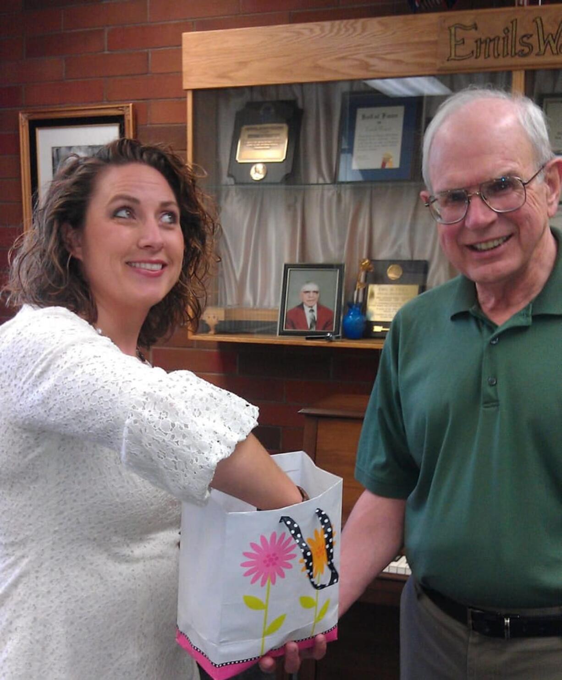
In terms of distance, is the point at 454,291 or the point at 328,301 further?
the point at 328,301

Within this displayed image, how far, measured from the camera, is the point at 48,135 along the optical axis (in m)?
2.76

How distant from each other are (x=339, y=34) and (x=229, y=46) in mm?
356

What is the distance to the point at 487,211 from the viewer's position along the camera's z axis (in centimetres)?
115

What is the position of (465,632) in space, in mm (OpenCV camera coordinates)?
(318, 506, 1167)

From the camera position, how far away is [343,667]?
220 cm

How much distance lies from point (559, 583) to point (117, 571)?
0.70 m

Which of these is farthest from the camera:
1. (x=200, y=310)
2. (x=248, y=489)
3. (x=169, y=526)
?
(x=200, y=310)

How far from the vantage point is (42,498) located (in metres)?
0.99

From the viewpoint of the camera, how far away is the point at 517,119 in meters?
1.16

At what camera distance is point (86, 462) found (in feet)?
3.27

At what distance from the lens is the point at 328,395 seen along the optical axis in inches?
98.0

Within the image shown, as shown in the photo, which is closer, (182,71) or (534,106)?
(534,106)

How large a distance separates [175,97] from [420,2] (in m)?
0.98

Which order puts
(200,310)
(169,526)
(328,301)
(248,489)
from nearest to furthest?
(248,489) < (169,526) < (200,310) < (328,301)

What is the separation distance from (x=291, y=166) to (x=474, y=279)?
4.35 feet

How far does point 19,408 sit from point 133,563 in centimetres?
33

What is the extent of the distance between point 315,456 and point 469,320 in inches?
33.0

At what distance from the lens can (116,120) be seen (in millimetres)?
2682

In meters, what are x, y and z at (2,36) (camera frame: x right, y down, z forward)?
(-1.16, -1.26, 2.81)

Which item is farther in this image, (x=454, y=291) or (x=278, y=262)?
(x=278, y=262)

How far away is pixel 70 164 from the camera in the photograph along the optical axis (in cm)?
125

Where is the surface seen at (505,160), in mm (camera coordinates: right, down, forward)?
(379, -303, 1139)
